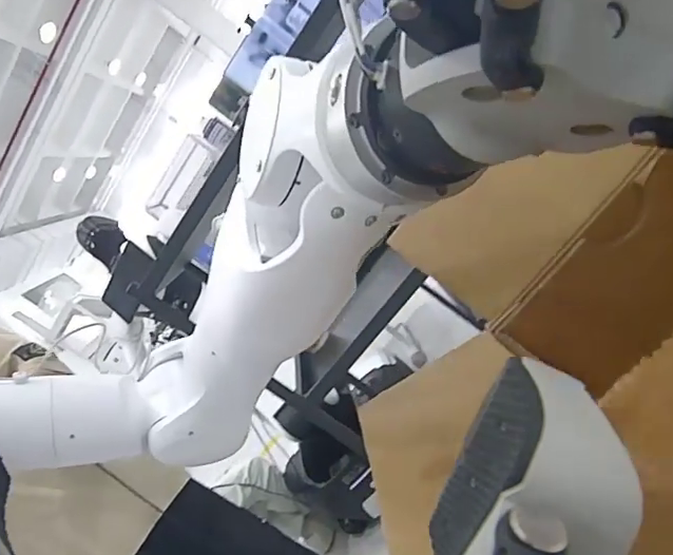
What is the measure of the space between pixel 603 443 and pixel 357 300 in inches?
36.48

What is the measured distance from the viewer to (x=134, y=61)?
537.9 centimetres

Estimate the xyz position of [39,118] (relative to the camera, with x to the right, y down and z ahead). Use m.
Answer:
(-2.844, -1.508, 4.643)

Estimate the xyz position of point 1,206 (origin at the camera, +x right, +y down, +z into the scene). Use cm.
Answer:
(-336.8, -70.5, 473.9)

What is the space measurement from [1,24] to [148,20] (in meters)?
1.60

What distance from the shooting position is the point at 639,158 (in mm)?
402

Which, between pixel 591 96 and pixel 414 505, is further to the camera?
pixel 414 505

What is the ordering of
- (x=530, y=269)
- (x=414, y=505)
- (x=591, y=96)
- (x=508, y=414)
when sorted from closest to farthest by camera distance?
1. (x=508, y=414)
2. (x=591, y=96)
3. (x=414, y=505)
4. (x=530, y=269)

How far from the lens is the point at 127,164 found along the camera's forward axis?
5568 millimetres

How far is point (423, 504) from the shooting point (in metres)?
0.27

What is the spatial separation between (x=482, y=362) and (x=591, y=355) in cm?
11.0

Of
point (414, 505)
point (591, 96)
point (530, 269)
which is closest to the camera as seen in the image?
point (591, 96)

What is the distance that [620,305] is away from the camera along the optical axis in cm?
41.8

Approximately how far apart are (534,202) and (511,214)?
1.9 centimetres

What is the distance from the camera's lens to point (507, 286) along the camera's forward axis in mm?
422

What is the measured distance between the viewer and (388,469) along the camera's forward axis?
12.51 inches

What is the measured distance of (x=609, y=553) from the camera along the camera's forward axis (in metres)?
0.08

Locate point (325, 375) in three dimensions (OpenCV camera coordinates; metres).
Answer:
(-0.022, 0.174, 0.844)

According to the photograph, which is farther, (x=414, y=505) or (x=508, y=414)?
(x=414, y=505)

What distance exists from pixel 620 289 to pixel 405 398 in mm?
184

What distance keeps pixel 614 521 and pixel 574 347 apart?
1.229 feet

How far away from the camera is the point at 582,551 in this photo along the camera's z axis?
3.01 inches
